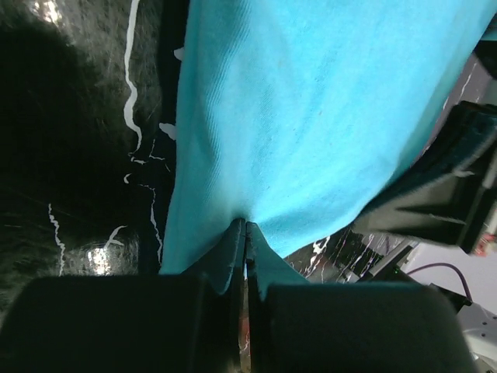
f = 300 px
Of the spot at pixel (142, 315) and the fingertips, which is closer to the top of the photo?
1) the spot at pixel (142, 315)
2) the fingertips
2) the fingertips
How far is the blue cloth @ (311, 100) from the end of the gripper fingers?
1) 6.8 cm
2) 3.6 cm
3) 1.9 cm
1) 6.8 cm
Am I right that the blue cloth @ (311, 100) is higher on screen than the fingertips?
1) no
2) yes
2) yes
